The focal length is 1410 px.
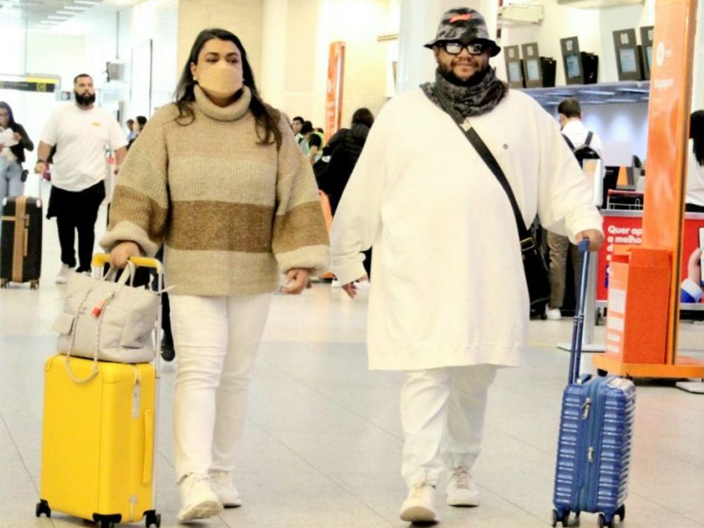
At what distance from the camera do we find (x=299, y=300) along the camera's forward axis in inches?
458

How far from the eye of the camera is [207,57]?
4.27 m

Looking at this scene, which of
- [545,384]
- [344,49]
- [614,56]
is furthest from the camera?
[344,49]

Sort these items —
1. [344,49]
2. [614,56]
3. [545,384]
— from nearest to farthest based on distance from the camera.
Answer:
1. [545,384]
2. [614,56]
3. [344,49]

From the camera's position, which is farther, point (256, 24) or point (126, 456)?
point (256, 24)

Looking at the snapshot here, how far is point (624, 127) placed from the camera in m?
20.0

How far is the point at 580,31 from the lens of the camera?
67.8ft

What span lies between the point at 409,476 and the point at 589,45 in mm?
16773

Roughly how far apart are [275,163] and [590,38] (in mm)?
16702

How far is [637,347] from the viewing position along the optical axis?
764cm

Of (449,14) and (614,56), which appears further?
(614,56)

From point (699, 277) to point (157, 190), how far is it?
6.73 meters

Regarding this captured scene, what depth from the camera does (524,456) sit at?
18.3 ft

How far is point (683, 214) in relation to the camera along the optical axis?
749 centimetres

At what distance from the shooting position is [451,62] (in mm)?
4432

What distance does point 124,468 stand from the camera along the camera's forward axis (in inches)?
160

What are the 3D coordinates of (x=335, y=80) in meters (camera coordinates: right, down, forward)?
(-0.31, -3.57, 27.42)

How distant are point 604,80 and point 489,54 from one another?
15875 mm

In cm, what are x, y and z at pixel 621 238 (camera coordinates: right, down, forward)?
(197, -19, 1031)

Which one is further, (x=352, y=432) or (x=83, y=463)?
(x=352, y=432)

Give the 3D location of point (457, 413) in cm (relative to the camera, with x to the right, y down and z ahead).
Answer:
(34, 49, 460)

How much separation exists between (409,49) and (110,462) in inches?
356

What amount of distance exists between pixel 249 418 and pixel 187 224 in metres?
2.04
